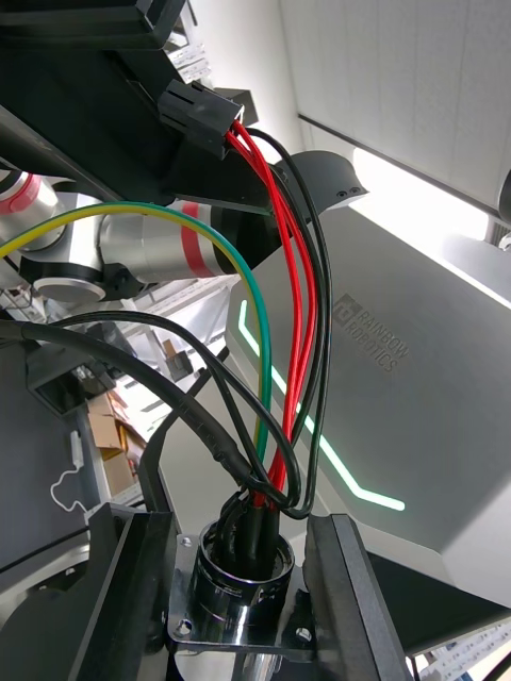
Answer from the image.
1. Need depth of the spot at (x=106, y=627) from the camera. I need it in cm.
6.8
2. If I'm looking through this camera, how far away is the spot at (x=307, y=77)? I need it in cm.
294.2
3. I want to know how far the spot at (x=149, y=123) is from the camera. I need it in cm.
17.7
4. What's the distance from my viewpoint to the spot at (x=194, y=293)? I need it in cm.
326.4
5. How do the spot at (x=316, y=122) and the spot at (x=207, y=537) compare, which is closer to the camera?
spot at (x=207, y=537)
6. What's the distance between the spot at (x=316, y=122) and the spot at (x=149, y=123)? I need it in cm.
343.9
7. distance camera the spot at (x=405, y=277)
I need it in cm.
24.0
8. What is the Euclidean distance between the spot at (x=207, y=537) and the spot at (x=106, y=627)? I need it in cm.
3.5
